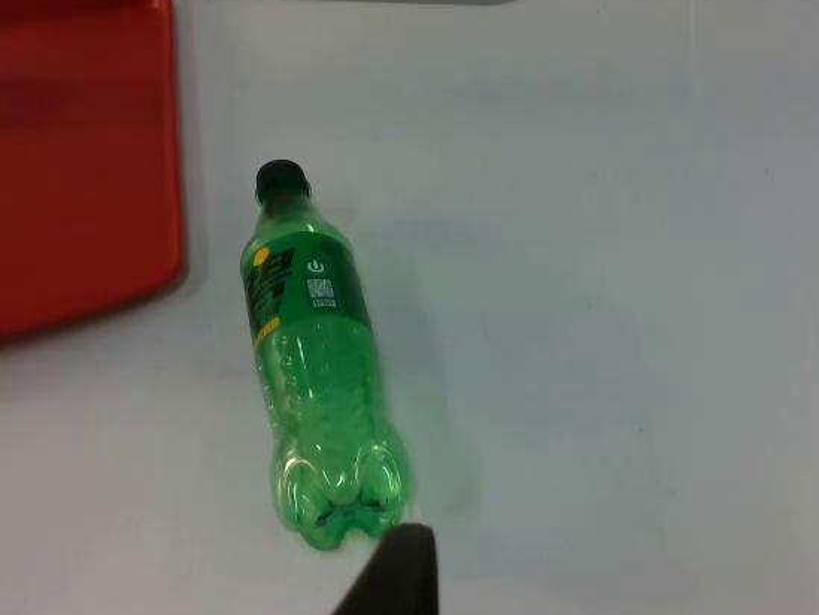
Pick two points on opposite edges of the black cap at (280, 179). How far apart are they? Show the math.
True span ≈ 2.8 cm
Endpoints: (256, 183), (304, 176)
Span in the image = √((304 − 256)² + (183 − 176)²) = 49 px
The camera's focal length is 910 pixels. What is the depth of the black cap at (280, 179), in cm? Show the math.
Distance from the camera = focal length × true span / span in the image = 910 × 2.8 / 49 = 52.0 cm
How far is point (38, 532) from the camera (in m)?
0.44
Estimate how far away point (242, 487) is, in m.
0.45
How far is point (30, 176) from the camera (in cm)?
59.8
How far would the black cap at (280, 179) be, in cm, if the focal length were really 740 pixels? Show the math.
Distance from the camera = focal length × true span / span in the image = 740 × 2.8 / 49 = 42.3 cm
